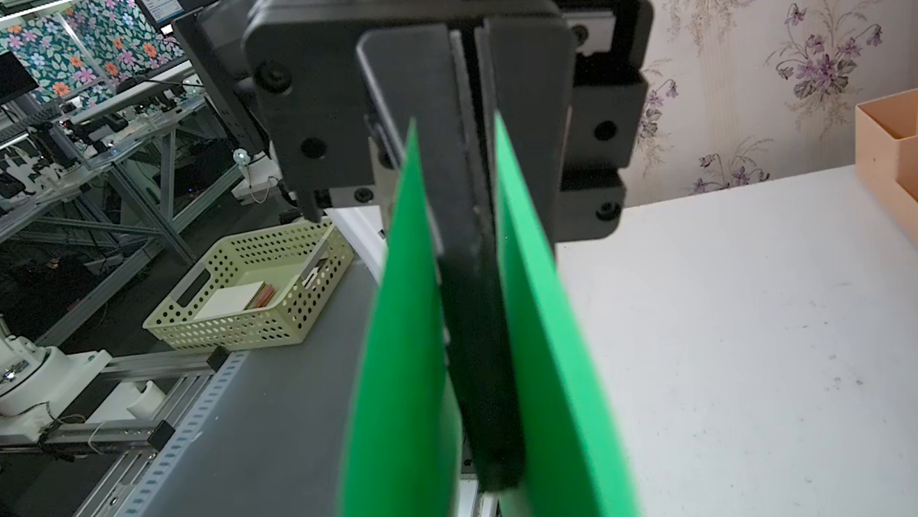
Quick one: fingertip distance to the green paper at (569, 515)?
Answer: About 0.048 m.
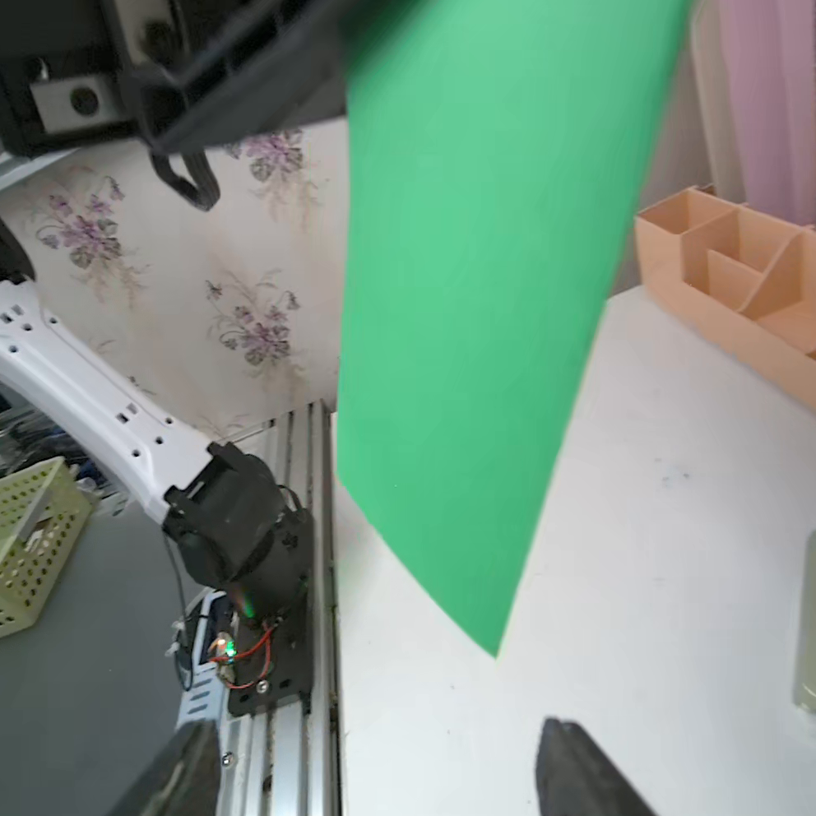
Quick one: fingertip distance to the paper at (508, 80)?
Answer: About 0.096 m.
